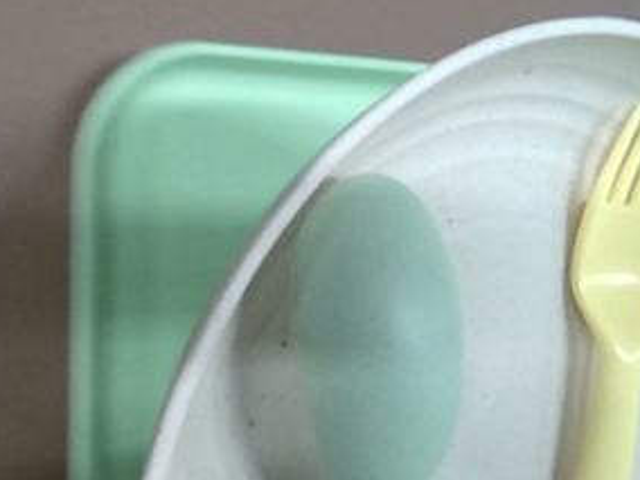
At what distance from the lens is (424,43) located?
278 millimetres

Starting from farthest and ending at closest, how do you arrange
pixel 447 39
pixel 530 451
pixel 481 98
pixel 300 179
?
pixel 447 39 → pixel 530 451 → pixel 481 98 → pixel 300 179

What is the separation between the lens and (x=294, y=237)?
0.164 meters

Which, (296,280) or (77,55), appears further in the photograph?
(77,55)

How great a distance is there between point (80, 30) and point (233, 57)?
0.137ft

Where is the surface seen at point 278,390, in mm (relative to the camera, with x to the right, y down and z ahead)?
(-8, 29, 166)

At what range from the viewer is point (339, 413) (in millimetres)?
165

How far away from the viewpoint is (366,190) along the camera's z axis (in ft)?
0.551

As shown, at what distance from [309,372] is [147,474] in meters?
0.040

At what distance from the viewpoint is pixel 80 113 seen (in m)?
0.230

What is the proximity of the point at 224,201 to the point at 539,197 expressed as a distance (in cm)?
8.8

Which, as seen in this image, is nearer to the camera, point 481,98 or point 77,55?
point 481,98

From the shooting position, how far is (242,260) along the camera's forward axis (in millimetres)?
147

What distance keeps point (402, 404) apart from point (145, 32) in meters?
0.129

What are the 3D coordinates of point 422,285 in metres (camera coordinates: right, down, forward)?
(0.019, 0.009, 0.170)

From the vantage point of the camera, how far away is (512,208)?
189 mm

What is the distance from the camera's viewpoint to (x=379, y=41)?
27.1cm

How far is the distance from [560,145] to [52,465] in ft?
0.494

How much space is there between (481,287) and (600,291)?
0.095 ft

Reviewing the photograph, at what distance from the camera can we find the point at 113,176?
0.746ft

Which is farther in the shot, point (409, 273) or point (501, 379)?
point (501, 379)

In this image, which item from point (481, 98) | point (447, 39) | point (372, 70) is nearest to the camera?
point (481, 98)

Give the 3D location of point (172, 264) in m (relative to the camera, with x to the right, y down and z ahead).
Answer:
(-0.041, 0.007, 0.237)
